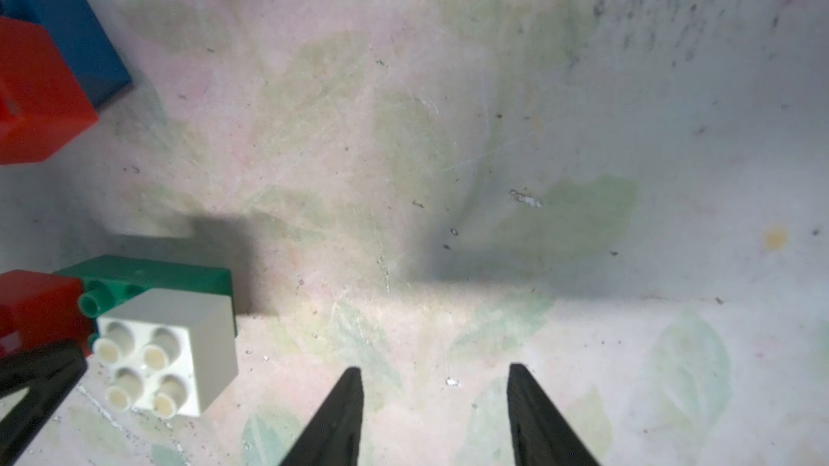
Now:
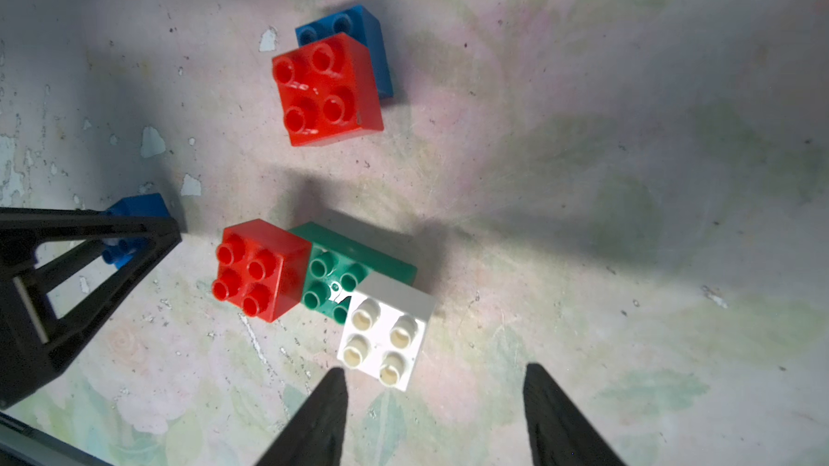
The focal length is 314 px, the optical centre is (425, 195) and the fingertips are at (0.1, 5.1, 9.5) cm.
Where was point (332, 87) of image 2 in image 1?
out of view
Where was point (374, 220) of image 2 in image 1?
[168, 231]
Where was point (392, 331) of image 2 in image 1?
[145, 352]
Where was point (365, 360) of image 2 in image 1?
[141, 396]
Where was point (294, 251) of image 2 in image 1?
[39, 294]
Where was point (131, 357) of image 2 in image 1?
out of view
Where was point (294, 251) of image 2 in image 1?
[37, 294]
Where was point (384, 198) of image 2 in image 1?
[168, 201]
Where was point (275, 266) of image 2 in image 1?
[9, 320]
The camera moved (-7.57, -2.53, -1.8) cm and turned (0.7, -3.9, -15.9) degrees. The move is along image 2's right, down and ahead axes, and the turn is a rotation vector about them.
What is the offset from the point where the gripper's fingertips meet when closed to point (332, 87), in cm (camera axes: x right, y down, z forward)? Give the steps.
In image 1: out of view, so can't triangulate
Depth by eye ≈ 11.5 cm
Right of the camera ≈ -3.4 cm
Down from the camera ≈ -3.7 cm
Offset = (right, down, depth) - fingertips = (-3.4, -3.7, 11.5) - (0.1, 5.1, 9.5) = (-3.5, -8.8, 2.0) cm
Between the fingers? no
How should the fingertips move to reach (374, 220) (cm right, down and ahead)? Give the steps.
In image 1: (168, 231)
Lens distortion: small
Corrected for the turn = (168, 231) rotated by (-0.7, 3.9, 15.9) degrees = (201, 168)
Disparity in x = 201 - 374 = -173 px
Pixels from centre = 201 - 425 = -224 px
Depth = (focal length × move right - pixels from centre × move ahead) / disparity = (314 × (-7.57) - (-224) × (-1.8)) / (-173) = (-2376.98 - 403.2) / (-173) = -2780.18 / (-173) = 16.1 cm
Right of the camera = (x - centre x) × depth / focal length = (374 - 425) × 16.1 / 314 = -2.6 cm
Down from the camera = (y - centre y) × depth / focal length = (220 - 195) × 16.1 / 314 = 1.3 cm
Offset = (right, down, depth) - fingertips = (-2.6, 1.3, 16.1) - (0.1, 5.1, 9.5) = (-2.7, -3.8, 6.6) cm
Between the fingers? no
